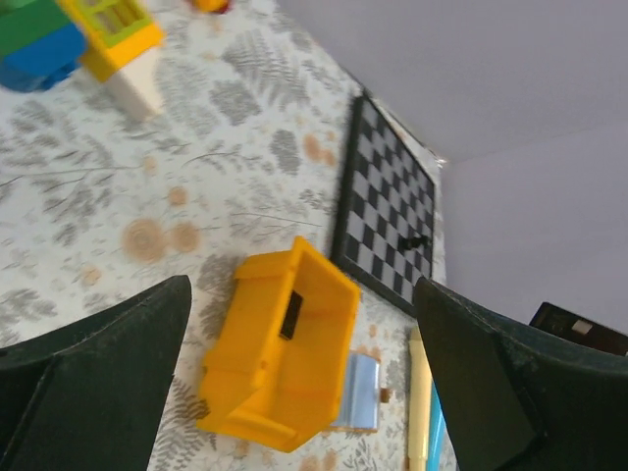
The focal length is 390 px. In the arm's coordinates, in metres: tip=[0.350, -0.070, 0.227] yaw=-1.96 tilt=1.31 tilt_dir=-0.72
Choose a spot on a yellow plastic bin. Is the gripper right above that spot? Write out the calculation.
Yellow plastic bin: pixel (273, 380)
Spot straight below the gripper: (74, 311)
Error right in the image ~ 0.211 m
Error up in the image ~ -0.057 m
Image right, in the arm's axes = (cos(yaw), sin(yaw)) = (cos(-1.96), sin(-1.96)) = (-0.379, -0.925)
Image up, in the arm's axes = (-sin(yaw), cos(yaw)) = (0.925, -0.379)
Move = error right * image right + error up * image up = 0.211 * (-0.379, -0.925) + (-0.057) * (0.925, -0.379) = (-0.133, -0.174) m
Goal = tip + move = (0.350, -0.070) + (-0.133, -0.174) = (0.217, -0.244) m
Length of the move = sqrt((-0.133)**2 + (-0.174)**2) = 0.219 m
Lined up (within 0.02 m)? 0.219 >= 0.02, so no
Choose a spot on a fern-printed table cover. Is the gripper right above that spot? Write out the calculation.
Fern-printed table cover: pixel (116, 205)
Spot straight below the gripper: (74, 311)
Error right in the image ~ 0.018 m
Error up in the image ~ 0.086 m
Image right, in the arm's axes = (cos(yaw), sin(yaw)) = (cos(-1.96), sin(-1.96)) = (-0.379, -0.925)
Image up, in the arm's axes = (-sin(yaw), cos(yaw)) = (0.925, -0.379)
Move = error right * image right + error up * image up = 0.018 * (-0.379, -0.925) + 0.086 * (0.925, -0.379) = (0.073, -0.049) m
Goal = tip + move = (0.350, -0.070) + (0.073, -0.049) = (0.423, -0.119) m
Length of the move = sqrt(0.073**2 + (-0.049)**2) = 0.088 m
Lined up (within 0.02 m)? 0.088 >= 0.02, so no
